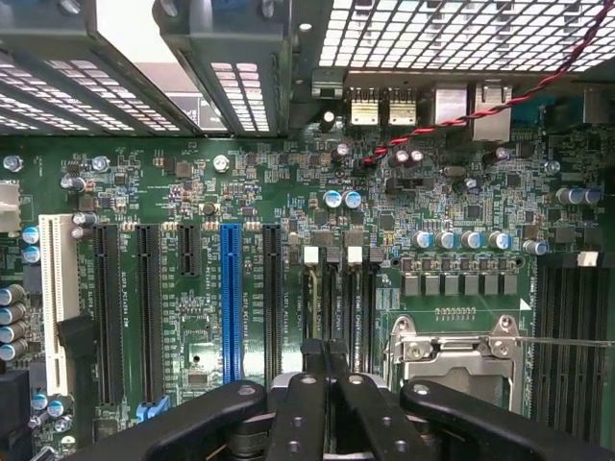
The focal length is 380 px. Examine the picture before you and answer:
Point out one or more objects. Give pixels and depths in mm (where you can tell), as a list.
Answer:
- CPU socket (459, 349): 197 mm
- red-black cable (481, 115)

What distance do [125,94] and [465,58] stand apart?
0.401ft

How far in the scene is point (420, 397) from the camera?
0.323ft

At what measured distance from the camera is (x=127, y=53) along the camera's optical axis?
3.63 inches

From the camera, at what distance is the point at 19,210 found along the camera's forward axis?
0.185 meters

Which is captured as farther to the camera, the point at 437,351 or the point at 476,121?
the point at 437,351

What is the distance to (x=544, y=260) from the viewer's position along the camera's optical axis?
196mm

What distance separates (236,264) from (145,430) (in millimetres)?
106

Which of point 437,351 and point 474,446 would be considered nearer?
point 474,446

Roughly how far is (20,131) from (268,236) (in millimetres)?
126

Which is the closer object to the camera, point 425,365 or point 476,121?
point 476,121

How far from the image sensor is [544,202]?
0.198 meters

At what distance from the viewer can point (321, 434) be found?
78mm

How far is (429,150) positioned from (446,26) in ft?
0.268

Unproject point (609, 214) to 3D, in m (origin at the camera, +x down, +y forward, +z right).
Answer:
(-0.011, 0.202, 0.163)

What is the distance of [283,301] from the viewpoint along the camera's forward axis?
0.638 ft

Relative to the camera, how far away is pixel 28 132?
17.8 cm

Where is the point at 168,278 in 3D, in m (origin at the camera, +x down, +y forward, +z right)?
(0.022, 0.191, -0.070)
